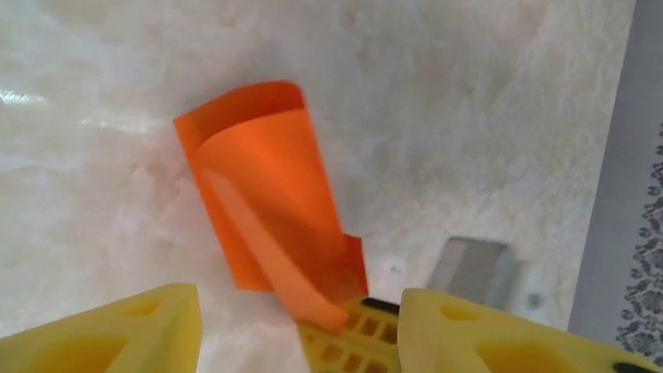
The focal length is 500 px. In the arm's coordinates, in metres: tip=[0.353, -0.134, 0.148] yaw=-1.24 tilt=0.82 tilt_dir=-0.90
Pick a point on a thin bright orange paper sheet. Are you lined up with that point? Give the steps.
Thin bright orange paper sheet: pixel (249, 146)
Going straight down, the gripper lands at: (45, 164)
Error right in the picture ~ 0.078 m
Error up in the picture ~ -0.001 m
Picture right, in the arm's axes = (cos(yaw), sin(yaw)) = (cos(-1.24), sin(-1.24)) = (0.325, -0.946)
Picture up, in the arm's axes = (-sin(yaw), cos(yaw)) = (0.946, 0.325)
Move = error right * picture right + error up * picture up = 0.078 * (0.325, -0.946) + (-0.001) * (0.946, 0.325) = (0.024, -0.074) m
Target = tip + move = (0.353, -0.134) + (0.024, -0.074) = (0.377, -0.208) m
Distance to move = sqrt(0.024**2 + (-0.074)**2) = 0.078 m
Lined up (within 0.02 m)? 0.078 >= 0.02, so no
